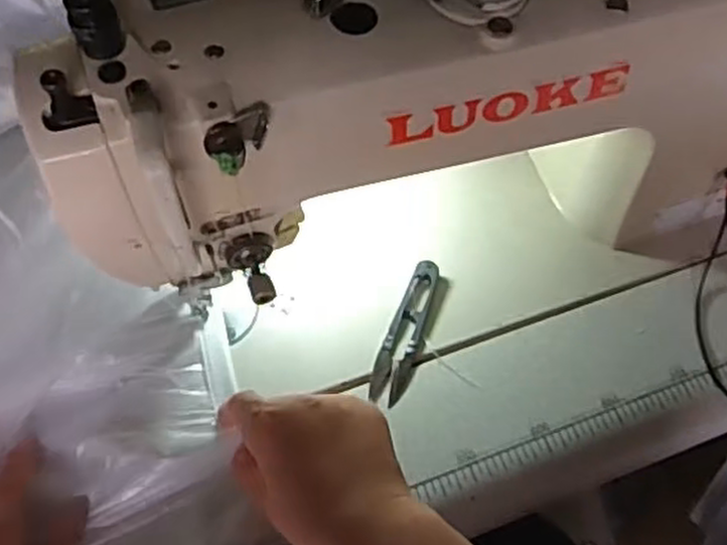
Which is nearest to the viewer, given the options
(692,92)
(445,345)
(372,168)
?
(372,168)

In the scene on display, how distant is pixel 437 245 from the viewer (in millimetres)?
554

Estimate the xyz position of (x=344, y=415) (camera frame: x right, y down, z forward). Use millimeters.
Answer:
(-9, 76, 423)

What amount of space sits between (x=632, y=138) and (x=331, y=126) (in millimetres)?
203

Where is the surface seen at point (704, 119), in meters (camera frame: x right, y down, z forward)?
(0.209, -0.093, 0.468)

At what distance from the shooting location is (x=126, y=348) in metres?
0.51

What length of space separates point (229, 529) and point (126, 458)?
77 millimetres

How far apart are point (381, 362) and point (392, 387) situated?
1.8 cm

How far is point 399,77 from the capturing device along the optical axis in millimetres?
353

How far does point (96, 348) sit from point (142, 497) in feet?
0.31

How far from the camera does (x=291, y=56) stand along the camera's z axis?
34.8 cm

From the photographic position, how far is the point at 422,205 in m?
0.56

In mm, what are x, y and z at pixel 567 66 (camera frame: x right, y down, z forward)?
(99, -99, 375)

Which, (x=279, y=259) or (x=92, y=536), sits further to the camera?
(x=279, y=259)

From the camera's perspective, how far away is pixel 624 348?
519mm

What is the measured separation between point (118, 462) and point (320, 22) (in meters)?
0.28

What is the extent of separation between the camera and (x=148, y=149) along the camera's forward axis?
31.1cm

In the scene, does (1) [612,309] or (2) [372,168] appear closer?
(2) [372,168]

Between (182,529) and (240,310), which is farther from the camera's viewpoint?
(240,310)

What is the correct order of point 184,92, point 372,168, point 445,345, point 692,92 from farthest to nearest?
1. point 445,345
2. point 692,92
3. point 372,168
4. point 184,92

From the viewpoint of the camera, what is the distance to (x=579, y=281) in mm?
540

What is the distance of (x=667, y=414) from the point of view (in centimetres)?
50.2

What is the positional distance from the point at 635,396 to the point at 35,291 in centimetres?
37.6
